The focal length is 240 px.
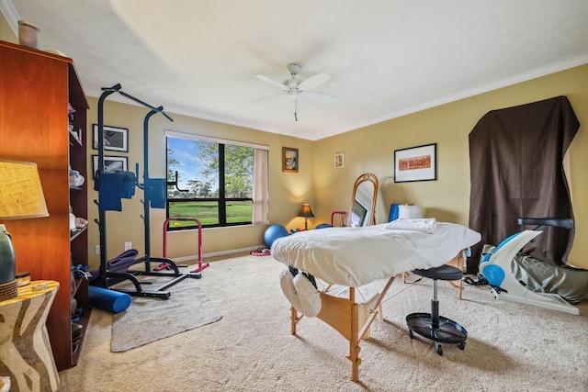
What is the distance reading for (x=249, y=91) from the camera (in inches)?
123

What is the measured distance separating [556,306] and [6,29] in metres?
4.98

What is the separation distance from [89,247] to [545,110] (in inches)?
222

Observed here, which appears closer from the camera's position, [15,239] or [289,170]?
[15,239]

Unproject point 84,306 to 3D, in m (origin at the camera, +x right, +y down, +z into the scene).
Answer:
(-1.93, 1.01, 2.22)

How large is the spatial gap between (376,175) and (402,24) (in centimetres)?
265

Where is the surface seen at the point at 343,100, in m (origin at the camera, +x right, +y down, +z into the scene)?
(0.71, -1.37, 3.46)

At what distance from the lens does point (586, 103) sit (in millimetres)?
2439

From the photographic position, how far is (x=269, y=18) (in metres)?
1.84

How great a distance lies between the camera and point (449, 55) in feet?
7.74

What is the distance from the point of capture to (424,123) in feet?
12.1

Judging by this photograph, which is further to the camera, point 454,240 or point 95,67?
point 95,67

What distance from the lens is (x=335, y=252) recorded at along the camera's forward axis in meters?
1.36

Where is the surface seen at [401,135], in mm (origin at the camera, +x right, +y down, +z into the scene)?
(1754, -993, 3955)

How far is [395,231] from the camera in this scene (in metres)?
1.89

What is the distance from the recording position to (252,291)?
2.69 metres

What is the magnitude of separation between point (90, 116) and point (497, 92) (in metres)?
5.20

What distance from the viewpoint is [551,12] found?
1812mm

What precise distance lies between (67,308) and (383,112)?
432cm

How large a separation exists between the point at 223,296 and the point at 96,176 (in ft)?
5.70

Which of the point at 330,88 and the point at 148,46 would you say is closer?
the point at 148,46

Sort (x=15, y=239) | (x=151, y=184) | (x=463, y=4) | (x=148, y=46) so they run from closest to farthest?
(x=15, y=239) → (x=463, y=4) → (x=148, y=46) → (x=151, y=184)

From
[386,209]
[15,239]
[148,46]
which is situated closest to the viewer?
[15,239]
